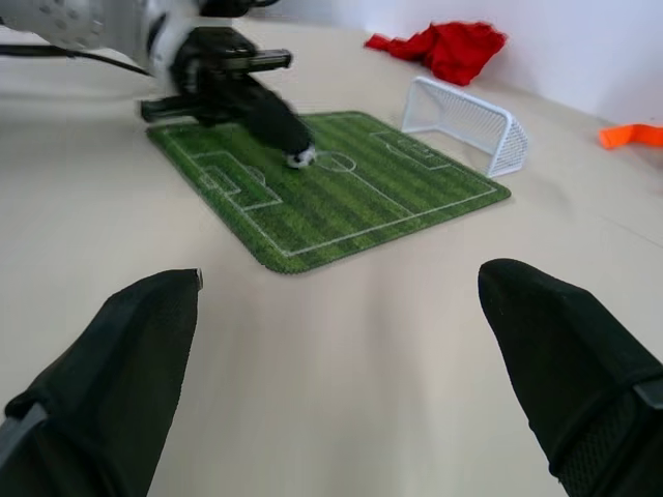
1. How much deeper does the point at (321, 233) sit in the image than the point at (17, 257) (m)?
~0.054m
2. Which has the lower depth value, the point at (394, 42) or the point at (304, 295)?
the point at (304, 295)
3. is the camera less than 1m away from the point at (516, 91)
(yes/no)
yes
